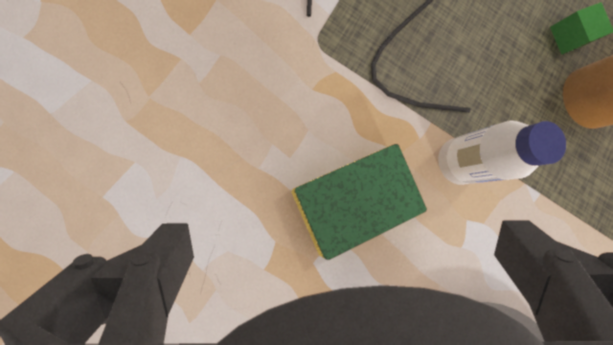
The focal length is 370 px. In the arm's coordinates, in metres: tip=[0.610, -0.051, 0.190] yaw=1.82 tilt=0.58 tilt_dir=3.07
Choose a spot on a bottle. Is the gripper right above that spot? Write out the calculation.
Bottle: at (501, 152)
Where the gripper would land: (274, 220)
Error right in the picture ≈ 0.161 m
Error up in the picture ≈ 0.050 m
Picture right, in the arm's axes = (cos(yaw), sin(yaw)) = (cos(1.82), sin(1.82)) = (-0.247, 0.969)
Picture up, in the arm's axes = (-sin(yaw), cos(yaw)) = (-0.969, -0.247)
Move = error right × picture right + error up × picture up = 0.161 × (-0.247, 0.969) + 0.050 × (-0.969, -0.247) = (-0.088, 0.144) m
Goal = tip + move = (0.610, -0.051) + (-0.088, 0.144) = (0.522, 0.093) m
Length of the move = √((-0.088)² + 0.144²) = 0.169 m
Lined up (within 0.02 m)? 0.169 ≥ 0.02, so no
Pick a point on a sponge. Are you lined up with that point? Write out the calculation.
Sponge: at (358, 201)
Where the gripper would land: (274, 220)
Error right in the picture ≈ 0.068 m
Error up in the picture ≈ 0.016 m
Picture right, in the arm's axes = (cos(yaw), sin(yaw)) = (cos(1.82), sin(1.82)) = (-0.247, 0.969)
Picture up, in the arm's axes = (-sin(yaw), cos(yaw)) = (-0.969, -0.247)
Move = error right × picture right + error up × picture up = 0.068 × (-0.247, 0.969) + 0.016 × (-0.969, -0.247) = (-0.032, 0.062) m
Goal = tip + move = (0.610, -0.051) + (-0.032, 0.062) = (0.578, 0.011) m
Length of the move = √((-0.032)² + 0.062²) = 0.070 m
Lined up (within 0.02 m)? 0.070 ≥ 0.02, so no
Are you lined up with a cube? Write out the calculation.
Cube: at (581, 28)
Where the gripper would land: (274, 220)
Error right in the picture ≈ 0.298 m
Error up in the picture ≈ 0.183 m
Picture right, in the arm's axes = (cos(yaw), sin(yaw)) = (cos(1.82), sin(1.82)) = (-0.247, 0.969)
Picture up, in the arm's axes = (-sin(yaw), cos(yaw)) = (-0.969, -0.247)
Move = error right × picture right + error up × picture up = 0.298 × (-0.247, 0.969) + 0.183 × (-0.969, -0.247) = (-0.251, 0.244) m
Goal = tip + move = (0.610, -0.051) + (-0.251, 0.244) = (0.359, 0.193) m
Length of the move = √((-0.251)² + 0.244²) = 0.350 m
Lined up (within 0.02 m)? 0.350 ≥ 0.02, so no
